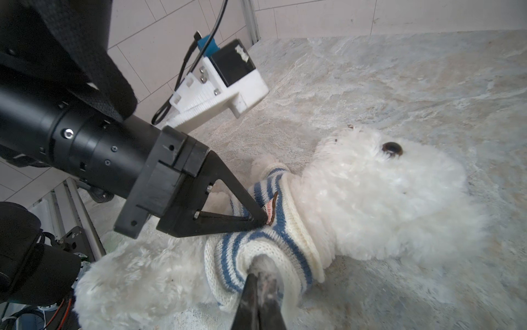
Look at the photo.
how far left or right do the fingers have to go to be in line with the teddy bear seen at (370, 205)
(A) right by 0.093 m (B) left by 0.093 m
A
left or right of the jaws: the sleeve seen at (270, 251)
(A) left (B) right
B
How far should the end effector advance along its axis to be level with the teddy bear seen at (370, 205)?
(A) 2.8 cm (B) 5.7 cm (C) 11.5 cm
B
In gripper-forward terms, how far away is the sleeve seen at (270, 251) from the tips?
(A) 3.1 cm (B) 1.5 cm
A
